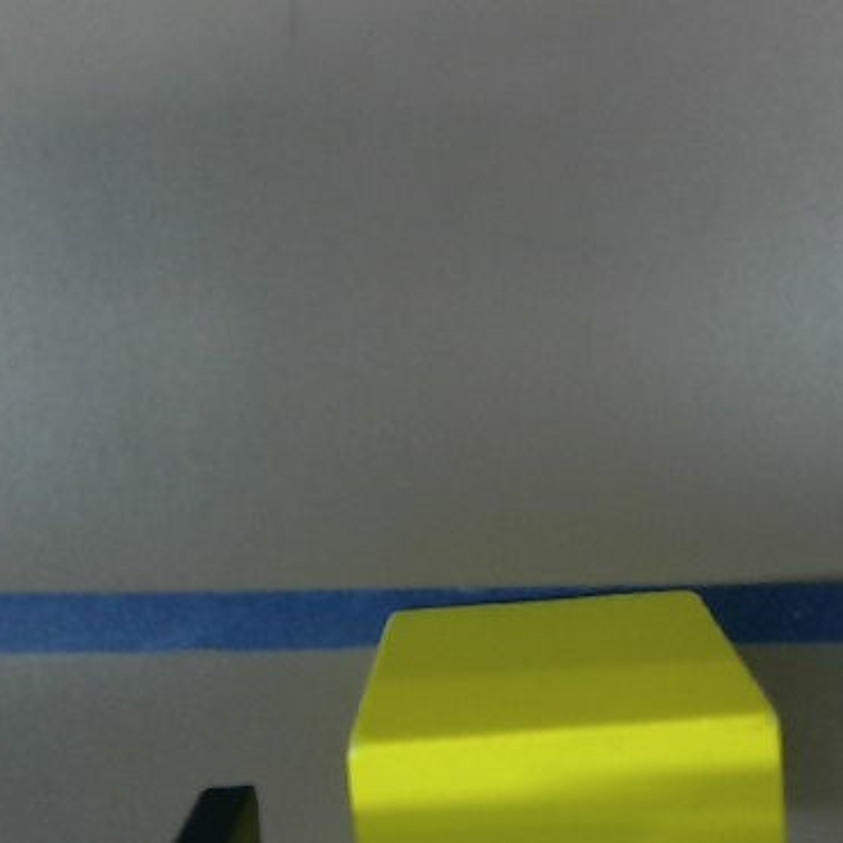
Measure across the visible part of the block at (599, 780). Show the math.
Real span: about 4.8 cm
Edge pixels: (350, 780), (780, 780)
Apparent span = 780 - 350 = 430 px
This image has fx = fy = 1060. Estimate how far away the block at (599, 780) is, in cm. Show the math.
Depth = focal length * real span / apparent span = 1060 * 4.8 / 430 = 11.8 cm
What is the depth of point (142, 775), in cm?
17.5
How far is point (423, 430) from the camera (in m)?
0.169
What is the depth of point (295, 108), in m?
0.164
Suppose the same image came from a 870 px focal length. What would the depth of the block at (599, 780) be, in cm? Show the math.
Depth = focal length * real span / apparent span = 870 * 4.8 / 430 = 9.7 cm
